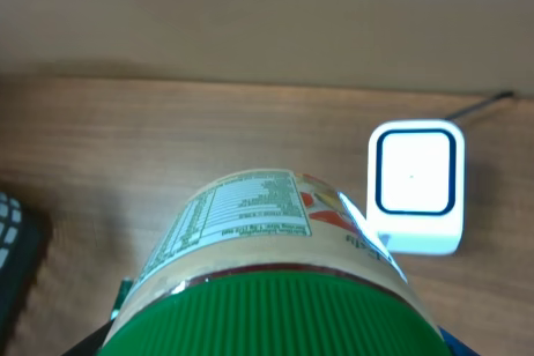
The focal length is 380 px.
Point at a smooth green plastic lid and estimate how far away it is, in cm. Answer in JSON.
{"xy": [266, 336], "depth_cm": 5.7}
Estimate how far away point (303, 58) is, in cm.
48.0
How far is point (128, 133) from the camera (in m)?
0.597
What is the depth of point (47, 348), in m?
0.494
